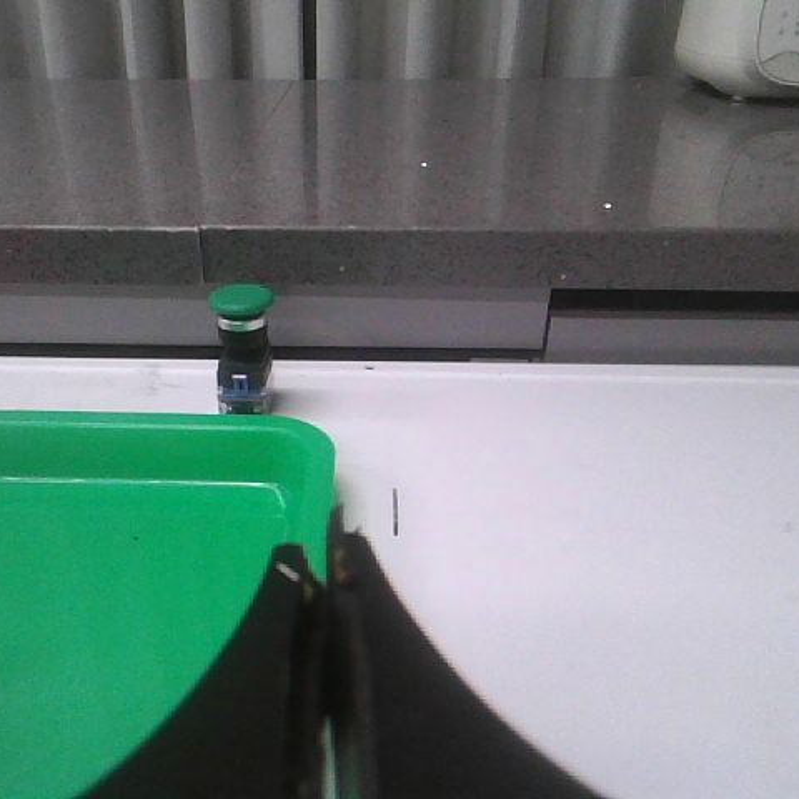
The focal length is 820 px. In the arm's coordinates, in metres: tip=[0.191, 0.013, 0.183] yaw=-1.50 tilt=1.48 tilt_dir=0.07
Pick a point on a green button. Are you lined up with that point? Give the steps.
Green button: pixel (240, 300)
Spot straight below the gripper: below the image
Gap right in the image: about -0.048 m
Gap up in the image: about 0.345 m
Image right, in the arm's axes = (cos(yaw), sin(yaw)) = (cos(-1.50), sin(-1.50)) = (0.071, -0.997)
Image up, in the arm's axes = (-sin(yaw), cos(yaw)) = (0.997, 0.071)
Move = gap right * image right + gap up * image up = -0.048 * (0.071, -0.997) + 0.345 * (0.997, 0.071) = (0.341, 0.072) m
Goal = tip + move = (0.191, 0.013) + (0.341, 0.072) = (0.532, 0.085) m
Distance to move = sqrt(0.341^2 + 0.072^2) = 0.349 m
Lined up (within 0.02 m)? 0.349 >= 0.02, so no
